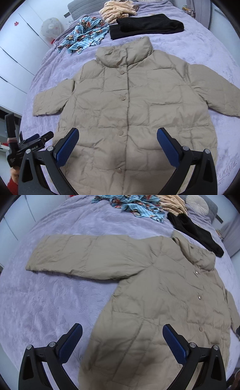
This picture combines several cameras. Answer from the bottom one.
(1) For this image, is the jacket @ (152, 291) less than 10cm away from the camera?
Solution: no
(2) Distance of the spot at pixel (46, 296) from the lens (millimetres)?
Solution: That's 186mm.
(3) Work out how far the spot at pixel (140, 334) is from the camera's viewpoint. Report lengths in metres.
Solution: I'd estimate 0.16m.
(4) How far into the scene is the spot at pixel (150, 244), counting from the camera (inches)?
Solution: Depth: 9in.
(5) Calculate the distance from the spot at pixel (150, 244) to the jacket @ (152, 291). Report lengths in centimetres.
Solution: 14cm
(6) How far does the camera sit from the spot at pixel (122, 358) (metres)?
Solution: 0.14m.
